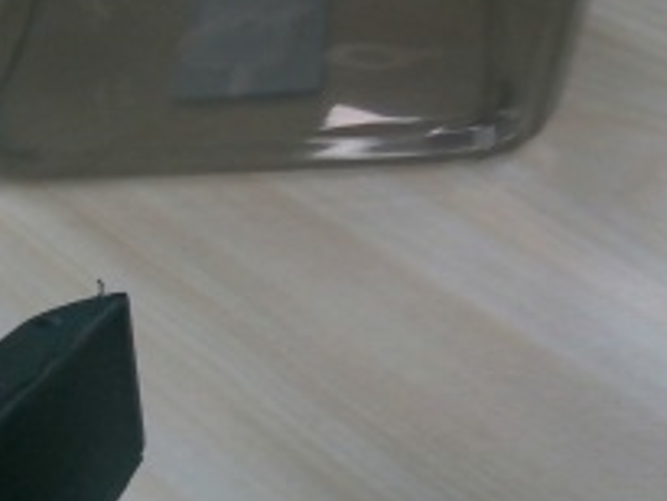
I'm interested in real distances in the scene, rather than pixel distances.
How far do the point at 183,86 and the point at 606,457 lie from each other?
0.568 ft

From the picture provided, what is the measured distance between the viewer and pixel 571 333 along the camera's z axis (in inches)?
6.93

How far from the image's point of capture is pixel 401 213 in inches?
7.98

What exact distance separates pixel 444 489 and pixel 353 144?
10.6 cm

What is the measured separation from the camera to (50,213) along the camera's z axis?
0.222 m

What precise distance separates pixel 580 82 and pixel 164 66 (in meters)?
0.138

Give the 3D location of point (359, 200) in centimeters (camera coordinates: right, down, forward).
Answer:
(0.8, -1.5, 20.7)

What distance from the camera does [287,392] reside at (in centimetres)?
18.1

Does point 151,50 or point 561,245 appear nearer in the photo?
point 561,245

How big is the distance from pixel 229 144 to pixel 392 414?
0.101 meters

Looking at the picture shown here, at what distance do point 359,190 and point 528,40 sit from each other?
0.258 ft

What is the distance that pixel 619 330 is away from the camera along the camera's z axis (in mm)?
174

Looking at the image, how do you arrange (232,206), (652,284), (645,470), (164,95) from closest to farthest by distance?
(645,470) < (652,284) < (232,206) < (164,95)

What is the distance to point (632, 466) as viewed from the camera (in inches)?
6.18

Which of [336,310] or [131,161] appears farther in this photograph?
[131,161]

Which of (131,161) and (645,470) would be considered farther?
(131,161)

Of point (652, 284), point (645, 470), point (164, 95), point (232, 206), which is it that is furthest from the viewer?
point (164, 95)

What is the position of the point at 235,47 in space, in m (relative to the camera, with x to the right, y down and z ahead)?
(-0.032, -0.069, 0.247)

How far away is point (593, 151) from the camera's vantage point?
203mm

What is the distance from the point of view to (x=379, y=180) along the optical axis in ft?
0.688

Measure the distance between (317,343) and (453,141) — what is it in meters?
0.075

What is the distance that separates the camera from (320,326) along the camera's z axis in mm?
188

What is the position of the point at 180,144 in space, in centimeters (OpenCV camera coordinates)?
(-4.7, -3.3, 22.8)
